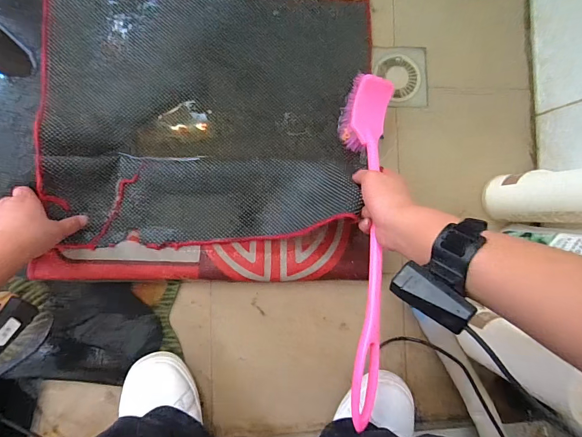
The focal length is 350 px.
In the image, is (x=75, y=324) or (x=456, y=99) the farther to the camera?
(x=456, y=99)

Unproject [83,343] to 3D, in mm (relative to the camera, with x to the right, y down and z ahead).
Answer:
(-293, 174, 490)

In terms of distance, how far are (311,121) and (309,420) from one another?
18.20 inches

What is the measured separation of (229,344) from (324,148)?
331 mm

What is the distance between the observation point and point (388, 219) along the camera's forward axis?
1.257 ft

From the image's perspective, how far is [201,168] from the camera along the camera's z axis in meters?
0.509

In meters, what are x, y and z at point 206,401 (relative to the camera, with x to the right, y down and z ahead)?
(-0.126, 0.270, 0.529)

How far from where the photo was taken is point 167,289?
20.04 inches

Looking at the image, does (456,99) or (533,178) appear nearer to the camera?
(533,178)

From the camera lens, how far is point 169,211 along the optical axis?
1.656 ft

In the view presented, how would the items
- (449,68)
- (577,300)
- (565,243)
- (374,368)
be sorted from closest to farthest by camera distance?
(577,300) < (374,368) < (565,243) < (449,68)

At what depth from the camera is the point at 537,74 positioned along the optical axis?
0.583 metres

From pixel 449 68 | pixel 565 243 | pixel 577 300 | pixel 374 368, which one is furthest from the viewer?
pixel 449 68

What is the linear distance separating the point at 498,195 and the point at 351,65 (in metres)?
0.308

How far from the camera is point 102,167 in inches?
18.99

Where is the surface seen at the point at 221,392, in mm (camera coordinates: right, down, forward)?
(-105, 259, 531)

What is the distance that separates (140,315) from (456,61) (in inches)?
25.46

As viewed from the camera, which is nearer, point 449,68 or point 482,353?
point 482,353

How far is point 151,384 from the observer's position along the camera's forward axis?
461 mm

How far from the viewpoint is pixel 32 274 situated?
17.89 inches

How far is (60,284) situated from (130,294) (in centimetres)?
9.7

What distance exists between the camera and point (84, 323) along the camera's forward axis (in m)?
0.493

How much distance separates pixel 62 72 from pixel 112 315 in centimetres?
35.2
